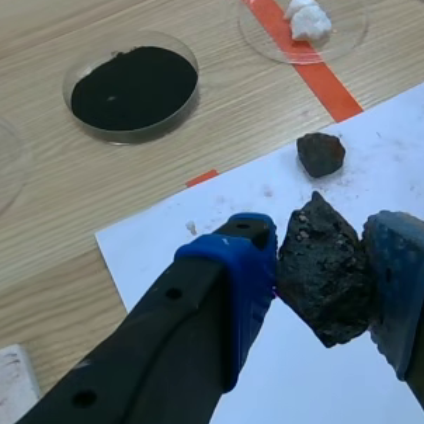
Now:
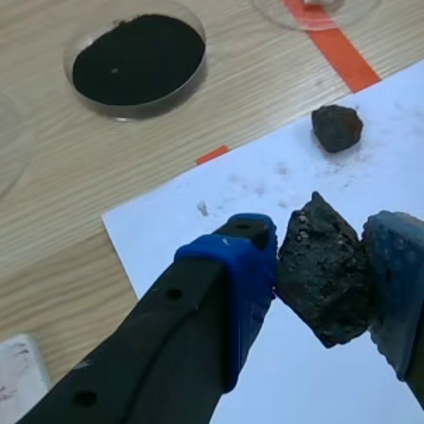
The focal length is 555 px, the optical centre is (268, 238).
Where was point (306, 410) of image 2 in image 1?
[287, 421]
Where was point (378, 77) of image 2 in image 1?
[360, 108]
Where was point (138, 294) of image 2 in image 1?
[128, 308]
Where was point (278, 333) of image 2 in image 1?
[262, 347]
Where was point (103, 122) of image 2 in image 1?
[99, 146]
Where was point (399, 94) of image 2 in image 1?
[380, 124]
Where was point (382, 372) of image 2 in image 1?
[361, 385]
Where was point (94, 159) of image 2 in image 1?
[90, 180]
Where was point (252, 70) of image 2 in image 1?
[241, 100]
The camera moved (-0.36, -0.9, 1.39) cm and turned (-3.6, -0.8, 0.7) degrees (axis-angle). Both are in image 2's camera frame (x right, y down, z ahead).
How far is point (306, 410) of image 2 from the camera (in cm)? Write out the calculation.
Match in image 1: (287, 421)
Lens distortion: small
With the camera's turn undone = (287, 421) rotated by (3.6, 0.8, -0.7) degrees = (296, 383)
Shift in y = 383 − 410 = -27 px
Pixels from centre = 383 − 238 = 145 px
Depth = (focal length × move down − pixels from centre × move ahead) / shift = (555 × (-0.9) − 145 × 1.39) / (-27) = (-499.5 − 201.55) / (-27) = -701.05 / (-27) = 26.0 cm
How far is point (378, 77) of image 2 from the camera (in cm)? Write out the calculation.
Match in image 1: (360, 108)
Lens distortion: small
With the camera's turn undone = (360, 108) rotated by (3.6, 0.8, -0.7) degrees = (368, 69)
Shift in x = 368 − 378 = -10 px
Pixels from centre = 368 − 268 = 100 px
Depth = (focal length × move right − pixels from centre × move ahead) / shift = (555 × (-0.36) − 100 × 1.39) / (-10) = (-199.8 − 139) / (-10) = -338.8 / (-10) = 33.9 cm
